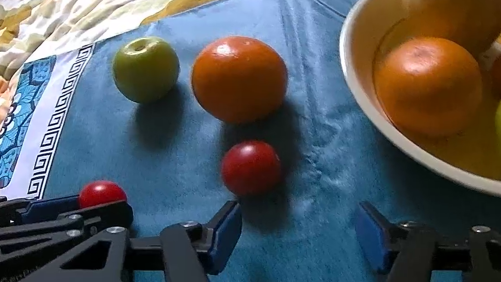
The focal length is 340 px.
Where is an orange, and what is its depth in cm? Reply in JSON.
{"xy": [240, 78], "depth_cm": 19.1}
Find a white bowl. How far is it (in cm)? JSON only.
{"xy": [377, 11], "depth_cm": 22.8}
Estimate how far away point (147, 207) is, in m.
0.197
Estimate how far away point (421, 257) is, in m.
0.077
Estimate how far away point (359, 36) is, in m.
0.212
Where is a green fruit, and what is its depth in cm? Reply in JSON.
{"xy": [145, 68], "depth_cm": 22.2}
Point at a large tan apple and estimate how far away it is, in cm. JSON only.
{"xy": [452, 1], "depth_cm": 17.1}
